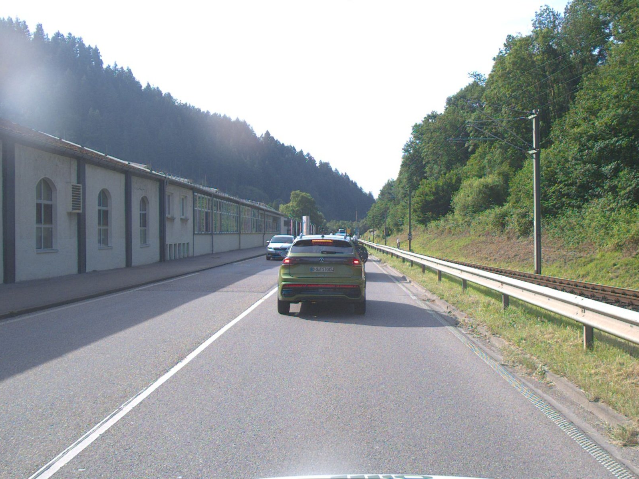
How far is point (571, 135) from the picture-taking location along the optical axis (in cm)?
4173

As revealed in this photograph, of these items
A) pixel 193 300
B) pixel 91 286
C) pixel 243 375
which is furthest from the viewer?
pixel 91 286

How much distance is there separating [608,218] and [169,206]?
26089mm

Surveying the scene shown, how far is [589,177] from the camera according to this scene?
40.9 meters

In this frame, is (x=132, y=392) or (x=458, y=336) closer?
(x=132, y=392)

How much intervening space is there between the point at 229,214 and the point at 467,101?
2627 cm

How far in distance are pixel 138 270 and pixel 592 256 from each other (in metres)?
24.0

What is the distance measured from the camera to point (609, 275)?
1199 inches

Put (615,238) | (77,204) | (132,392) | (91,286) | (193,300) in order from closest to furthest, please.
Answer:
(132,392), (193,300), (91,286), (77,204), (615,238)

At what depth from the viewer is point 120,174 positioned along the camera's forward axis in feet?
88.7

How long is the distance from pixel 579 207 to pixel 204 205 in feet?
85.0

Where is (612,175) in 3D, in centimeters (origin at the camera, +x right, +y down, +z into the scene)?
(1886, -395, 4068)

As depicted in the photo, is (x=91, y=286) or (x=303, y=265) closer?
(x=303, y=265)

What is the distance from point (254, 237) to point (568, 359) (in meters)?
60.8

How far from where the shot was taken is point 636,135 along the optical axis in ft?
131

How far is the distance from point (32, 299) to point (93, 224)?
32.8ft

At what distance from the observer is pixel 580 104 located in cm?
4155

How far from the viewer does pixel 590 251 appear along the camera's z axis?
37.0m

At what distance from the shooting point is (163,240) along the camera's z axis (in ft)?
108

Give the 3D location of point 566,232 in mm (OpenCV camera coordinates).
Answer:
(16448, -451, 42327)

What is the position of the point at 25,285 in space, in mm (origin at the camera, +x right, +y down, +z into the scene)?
(-8156, 1212, 18297)

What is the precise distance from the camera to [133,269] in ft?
89.6

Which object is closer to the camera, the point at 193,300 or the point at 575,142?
the point at 193,300
